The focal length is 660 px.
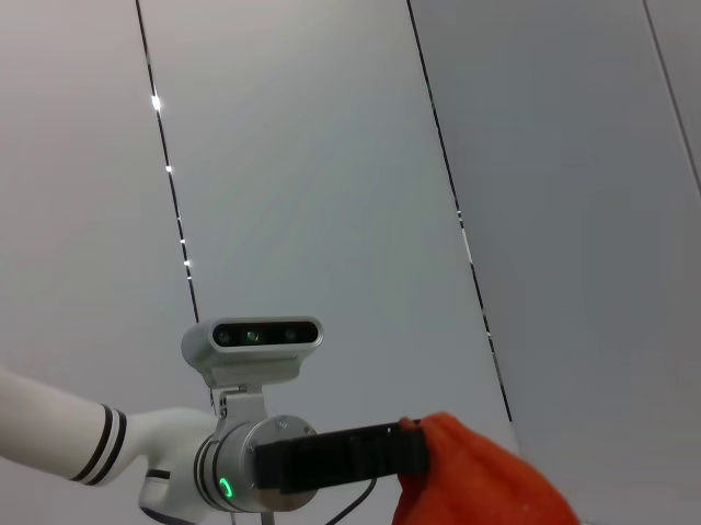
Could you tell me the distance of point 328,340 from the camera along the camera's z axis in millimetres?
924

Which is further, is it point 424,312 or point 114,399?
point 424,312

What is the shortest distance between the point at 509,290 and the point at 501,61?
0.308 meters

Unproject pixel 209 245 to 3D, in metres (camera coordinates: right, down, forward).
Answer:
(-0.202, -0.026, 0.904)

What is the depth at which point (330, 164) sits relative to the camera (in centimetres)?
97.7

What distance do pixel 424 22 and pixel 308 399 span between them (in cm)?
59.8

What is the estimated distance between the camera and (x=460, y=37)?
3.112 ft

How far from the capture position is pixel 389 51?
1044 millimetres

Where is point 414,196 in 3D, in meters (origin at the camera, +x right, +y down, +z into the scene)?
(0.086, -0.104, 1.006)

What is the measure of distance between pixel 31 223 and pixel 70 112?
0.159 metres

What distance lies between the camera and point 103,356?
83.9 centimetres

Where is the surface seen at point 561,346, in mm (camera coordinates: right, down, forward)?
(258, 104, 846)

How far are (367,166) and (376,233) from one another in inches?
4.07

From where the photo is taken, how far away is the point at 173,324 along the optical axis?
87.0 centimetres

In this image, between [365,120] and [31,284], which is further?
[365,120]

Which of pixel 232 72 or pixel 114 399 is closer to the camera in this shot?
pixel 114 399

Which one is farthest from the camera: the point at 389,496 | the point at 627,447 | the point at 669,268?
the point at 389,496

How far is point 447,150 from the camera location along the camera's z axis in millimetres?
1025

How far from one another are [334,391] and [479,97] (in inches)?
17.89

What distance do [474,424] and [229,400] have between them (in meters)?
0.547

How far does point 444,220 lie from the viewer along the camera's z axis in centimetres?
101.1

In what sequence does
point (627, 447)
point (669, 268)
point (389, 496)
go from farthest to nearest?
1. point (389, 496)
2. point (627, 447)
3. point (669, 268)

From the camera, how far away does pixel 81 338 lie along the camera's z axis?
0.836 meters
